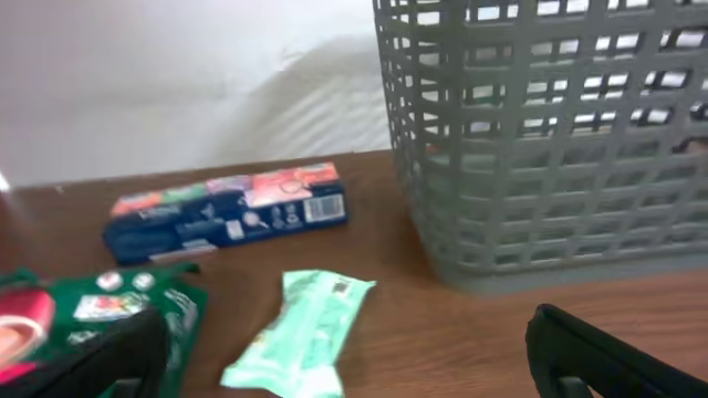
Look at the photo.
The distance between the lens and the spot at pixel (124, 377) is 7.9 cm.
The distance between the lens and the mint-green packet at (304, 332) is 26.4 cm.
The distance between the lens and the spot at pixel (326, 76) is 56.3 cm.
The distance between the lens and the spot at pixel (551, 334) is 8.5 cm.
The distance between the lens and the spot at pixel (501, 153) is 23.2 cm.
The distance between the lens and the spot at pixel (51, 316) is 24.7 cm.
